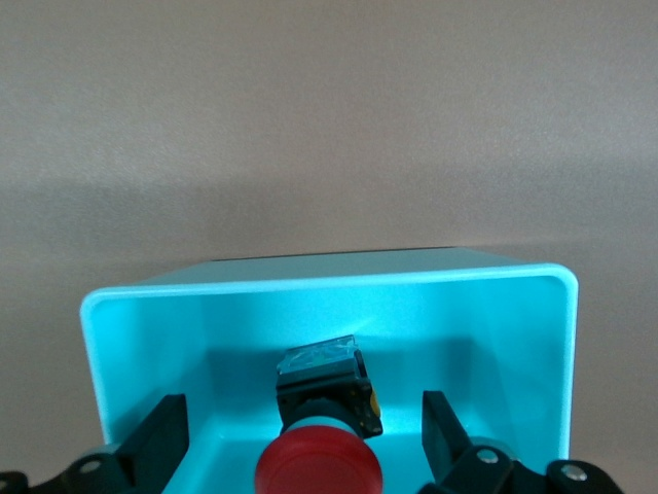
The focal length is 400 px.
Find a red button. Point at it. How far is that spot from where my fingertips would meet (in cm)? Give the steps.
Where the fingertips would meet: pixel (307, 402), depth ≈ 16.4 cm
Red button: pixel (320, 468), depth ≈ 11.5 cm
Ahead = object depth - fingertip depth = 11.5 - 16.4 = -4.9 cm
Right of the fingertips ≈ 0.7 cm
Down from the fingertips ≈ 0.1 cm
Distance = sqrt(ahead^2 + right^2 + down^2) = sqrt((-4.9)^2 + 0.7^2 + 0.1^2) = 5.0 cm
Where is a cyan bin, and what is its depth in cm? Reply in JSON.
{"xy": [535, 341], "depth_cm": 13.3}
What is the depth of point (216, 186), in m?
0.181
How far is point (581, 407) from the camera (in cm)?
19.9
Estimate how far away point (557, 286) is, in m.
0.117
